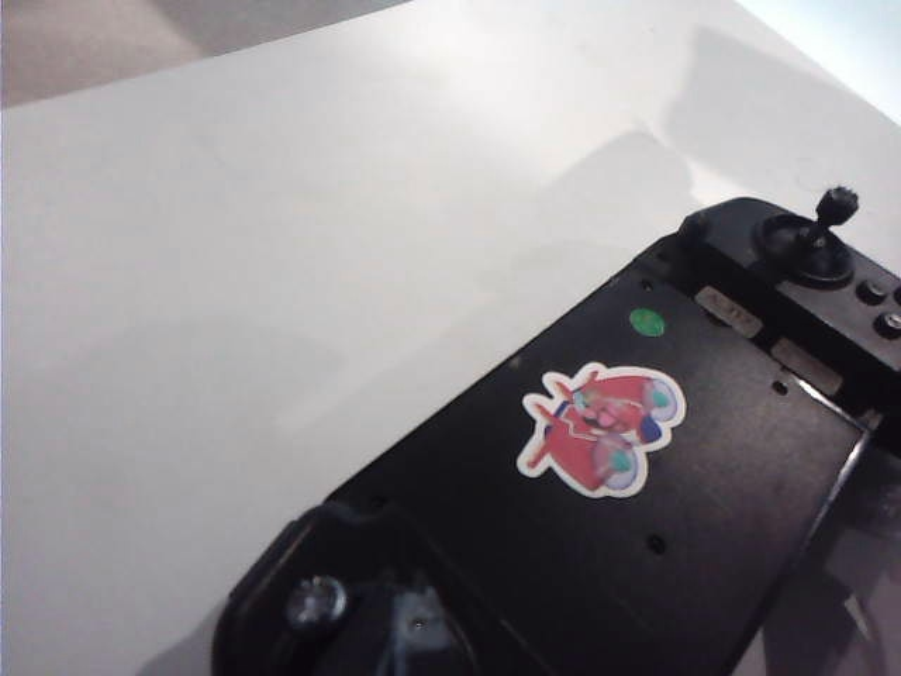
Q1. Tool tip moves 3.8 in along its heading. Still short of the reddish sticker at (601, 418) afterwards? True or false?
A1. False

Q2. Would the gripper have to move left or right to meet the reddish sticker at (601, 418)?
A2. Right

